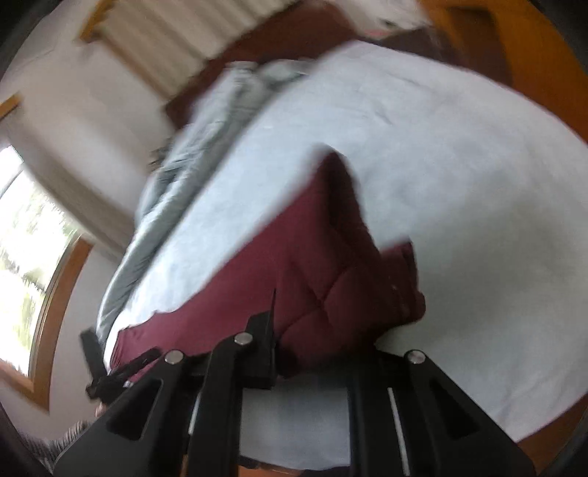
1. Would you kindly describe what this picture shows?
A black gripper is holding a bunched-up dark red cloth over a bed with a white cover, with a bright window at the left.
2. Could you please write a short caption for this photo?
A robot-style gripper lifts a dark red cloth in a bedroom.
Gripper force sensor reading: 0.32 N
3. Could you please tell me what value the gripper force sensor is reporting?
0.32 N
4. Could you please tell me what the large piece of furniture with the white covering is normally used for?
It is normally used for sleeping or resting on.
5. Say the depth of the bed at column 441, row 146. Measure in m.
0.260
